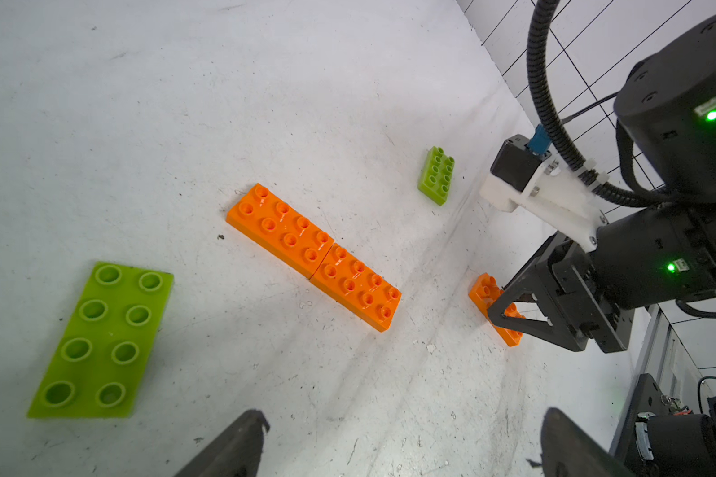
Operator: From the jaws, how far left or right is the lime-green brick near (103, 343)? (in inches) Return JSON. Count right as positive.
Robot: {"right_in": -4.9}
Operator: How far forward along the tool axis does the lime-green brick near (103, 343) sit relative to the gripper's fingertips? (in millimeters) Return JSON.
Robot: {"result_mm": 39}
